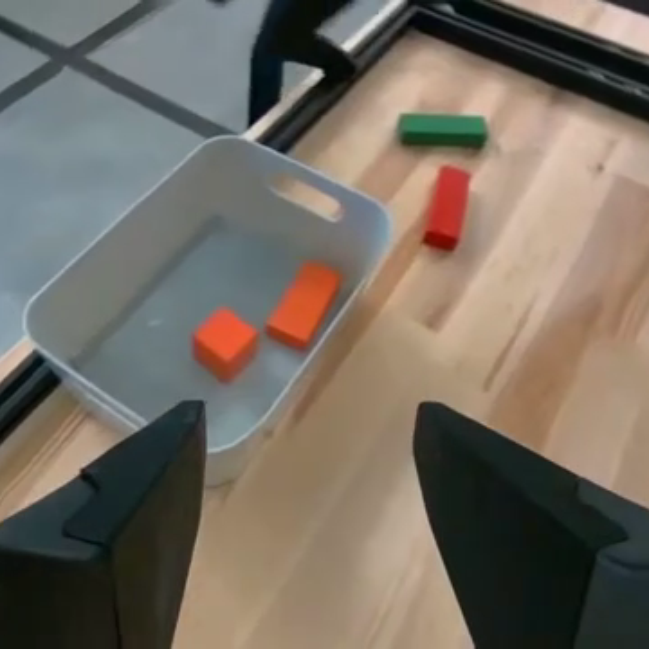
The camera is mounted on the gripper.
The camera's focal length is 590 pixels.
**How would the gripper need to translate, in its own coordinates, for its tips to touch the red block at (x=453, y=181)?
1. 139 millimeters left, 8 millimeters up and 386 millimeters forward
2. 139 millimeters right, 8 millimeters up and 386 millimeters forward**
2

**Operator question: is the orange block at (x=224, y=339) to the gripper's left in this view?
1. No
2. Yes**
2

**How much more forward travel do the fingers need to be level with the orange block at (x=224, y=339)?
1. 524 millimeters
2. 1132 millimeters
3. 242 millimeters
4. 112 millimeters**
3

